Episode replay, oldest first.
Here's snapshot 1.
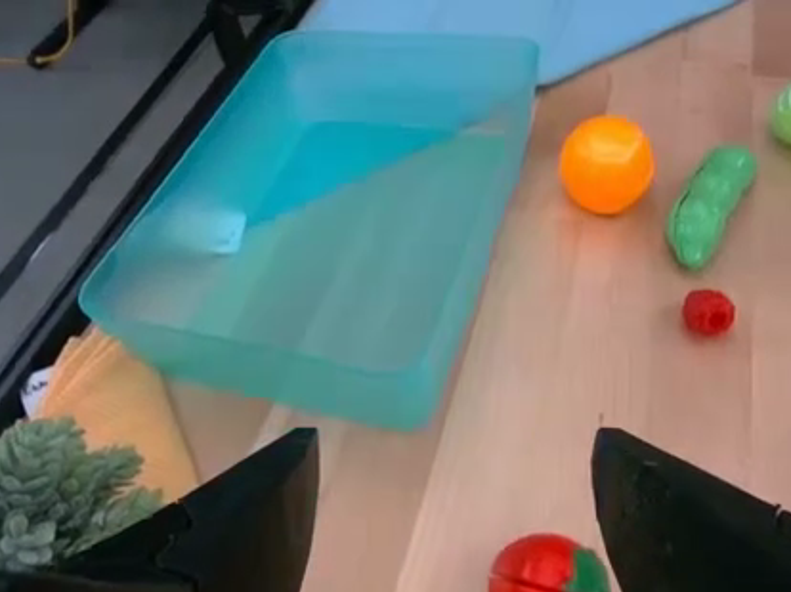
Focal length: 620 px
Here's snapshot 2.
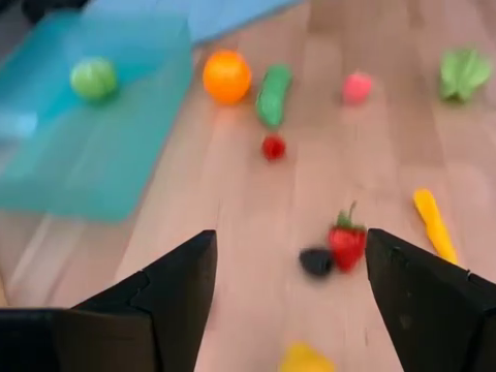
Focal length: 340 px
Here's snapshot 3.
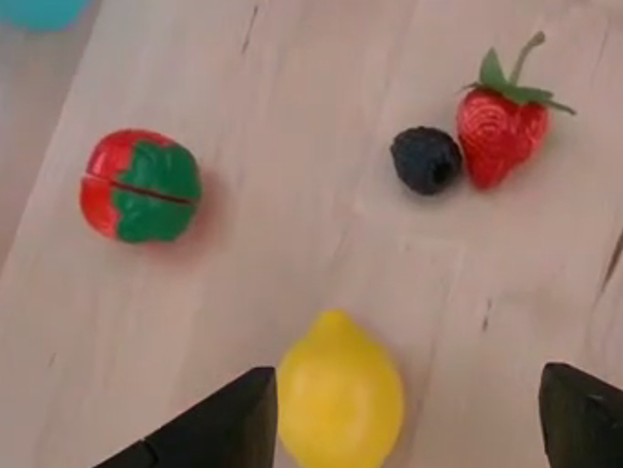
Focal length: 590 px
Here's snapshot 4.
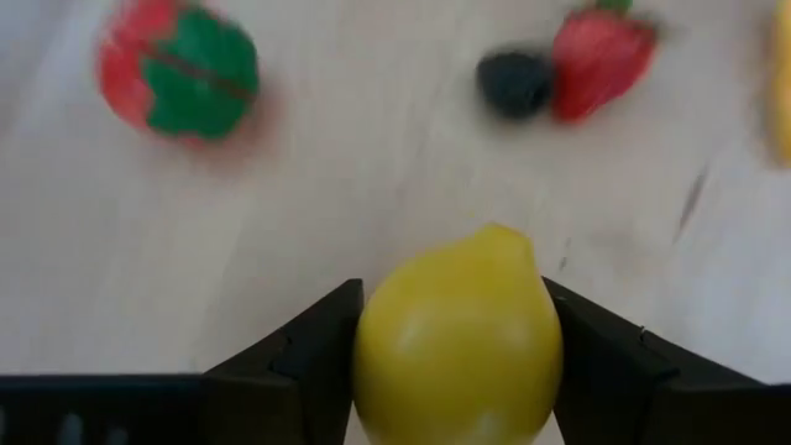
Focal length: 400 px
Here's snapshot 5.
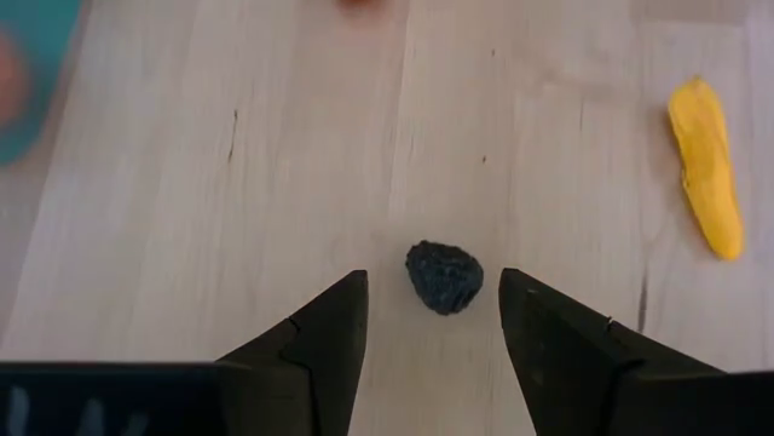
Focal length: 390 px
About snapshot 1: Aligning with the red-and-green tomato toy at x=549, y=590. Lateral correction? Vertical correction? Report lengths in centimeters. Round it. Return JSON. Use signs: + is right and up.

{"right_cm": 4, "up_cm": -11}

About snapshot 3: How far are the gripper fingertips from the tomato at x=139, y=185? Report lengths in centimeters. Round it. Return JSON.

{"value_cm": 14}

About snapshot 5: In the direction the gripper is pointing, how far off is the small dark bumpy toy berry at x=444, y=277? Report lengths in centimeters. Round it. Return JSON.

{"value_cm": 2}

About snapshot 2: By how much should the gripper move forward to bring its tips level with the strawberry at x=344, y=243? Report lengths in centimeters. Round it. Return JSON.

{"value_cm": 13}

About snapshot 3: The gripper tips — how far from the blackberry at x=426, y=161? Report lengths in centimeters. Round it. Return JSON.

{"value_cm": 12}

